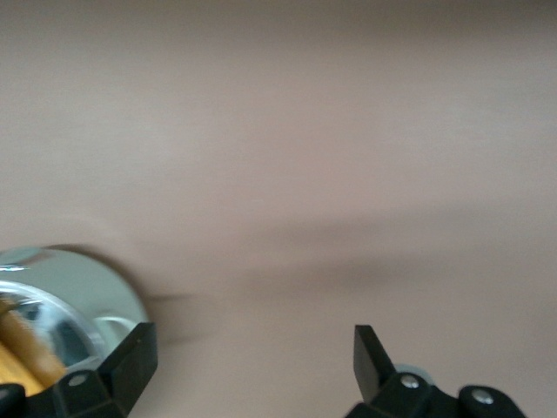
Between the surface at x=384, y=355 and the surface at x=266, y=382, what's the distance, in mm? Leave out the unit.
433
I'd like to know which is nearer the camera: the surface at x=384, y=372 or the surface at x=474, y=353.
surface at x=384, y=372
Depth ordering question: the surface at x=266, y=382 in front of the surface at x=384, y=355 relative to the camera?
No.
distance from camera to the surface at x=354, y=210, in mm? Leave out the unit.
483
